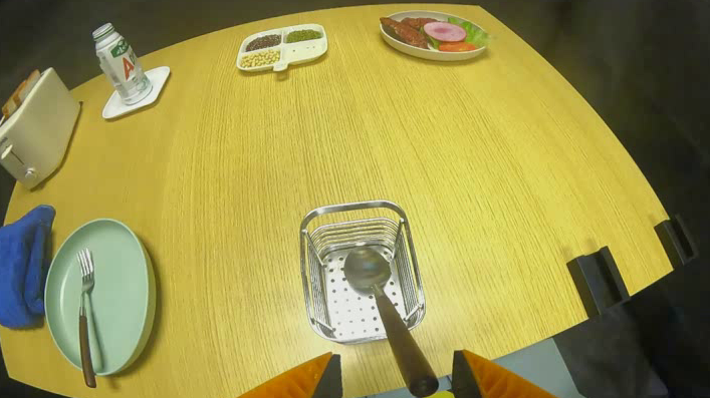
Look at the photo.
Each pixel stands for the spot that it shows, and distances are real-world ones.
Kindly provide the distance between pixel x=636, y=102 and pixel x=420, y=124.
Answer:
0.395 metres
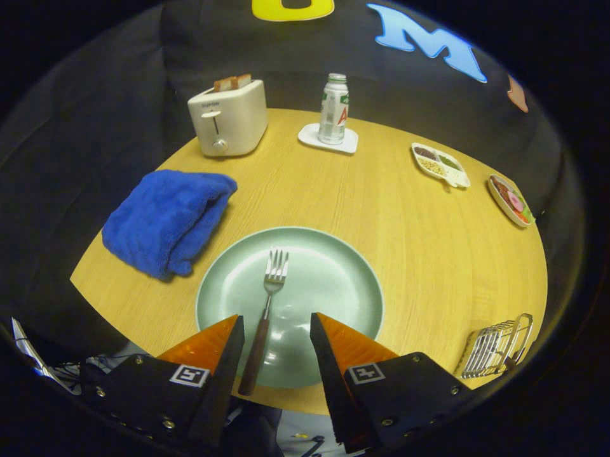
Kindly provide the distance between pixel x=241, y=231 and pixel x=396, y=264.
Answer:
0.221 metres
